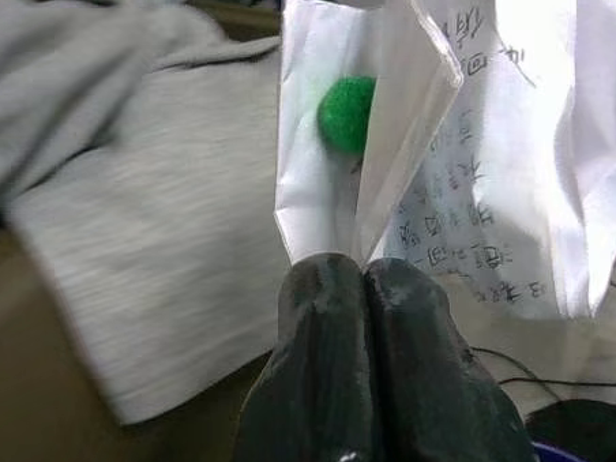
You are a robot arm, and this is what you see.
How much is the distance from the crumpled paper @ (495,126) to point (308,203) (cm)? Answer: 5.1
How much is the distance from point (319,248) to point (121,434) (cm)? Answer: 16.2
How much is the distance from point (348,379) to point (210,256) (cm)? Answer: 19.2
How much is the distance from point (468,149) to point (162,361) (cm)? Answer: 17.2
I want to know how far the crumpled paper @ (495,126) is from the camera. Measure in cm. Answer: 10.1
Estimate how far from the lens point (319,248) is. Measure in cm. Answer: 13.6
